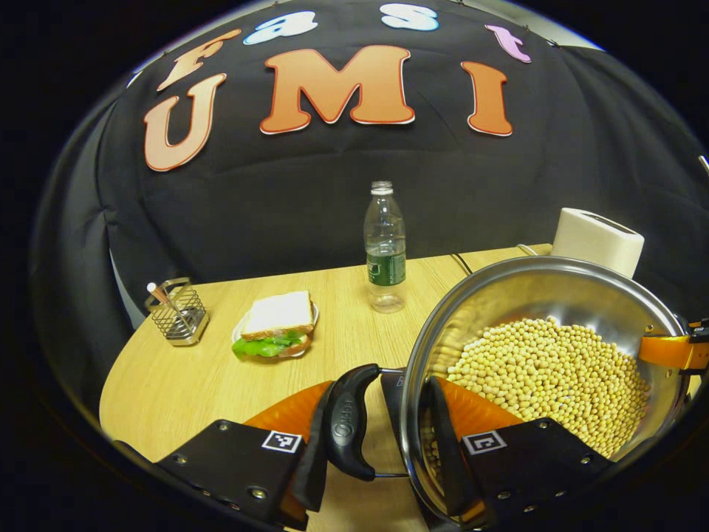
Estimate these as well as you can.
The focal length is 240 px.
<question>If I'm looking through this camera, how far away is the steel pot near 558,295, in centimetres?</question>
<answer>17.3 centimetres</answer>
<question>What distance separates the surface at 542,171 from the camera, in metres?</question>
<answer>0.473 metres</answer>
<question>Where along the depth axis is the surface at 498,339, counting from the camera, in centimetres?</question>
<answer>17.2 centimetres</answer>
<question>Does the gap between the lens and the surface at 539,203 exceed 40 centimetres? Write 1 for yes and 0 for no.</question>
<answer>1</answer>
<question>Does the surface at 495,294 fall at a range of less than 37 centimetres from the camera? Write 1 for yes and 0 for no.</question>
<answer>1</answer>
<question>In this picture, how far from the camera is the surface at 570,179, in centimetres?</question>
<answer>45.1 centimetres</answer>
